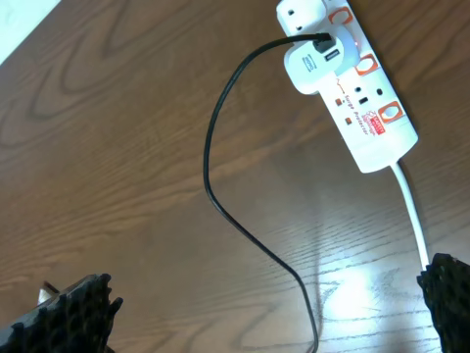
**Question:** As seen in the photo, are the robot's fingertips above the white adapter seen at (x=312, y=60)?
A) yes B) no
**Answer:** B

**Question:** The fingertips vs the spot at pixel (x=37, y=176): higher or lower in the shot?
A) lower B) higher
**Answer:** A

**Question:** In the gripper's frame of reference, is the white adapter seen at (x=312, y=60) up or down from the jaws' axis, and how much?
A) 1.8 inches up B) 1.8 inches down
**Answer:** A

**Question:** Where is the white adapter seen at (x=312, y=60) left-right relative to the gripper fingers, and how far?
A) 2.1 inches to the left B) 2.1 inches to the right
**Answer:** B

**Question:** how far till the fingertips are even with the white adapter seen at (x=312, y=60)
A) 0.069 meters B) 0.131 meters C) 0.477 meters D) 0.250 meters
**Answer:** D

